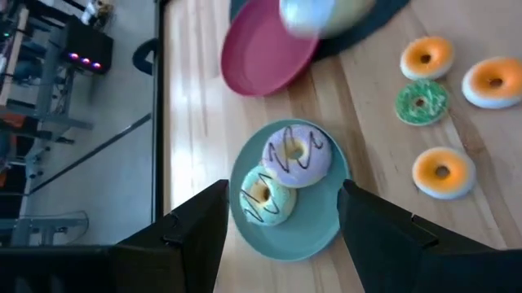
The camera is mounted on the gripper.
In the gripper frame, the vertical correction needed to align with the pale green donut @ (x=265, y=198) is 0.132 m down.
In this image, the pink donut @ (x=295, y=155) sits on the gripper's right.
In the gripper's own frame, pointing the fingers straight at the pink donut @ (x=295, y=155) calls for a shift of 0.029 m right and 0.063 m down.
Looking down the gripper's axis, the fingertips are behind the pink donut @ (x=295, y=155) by 0.207 m.
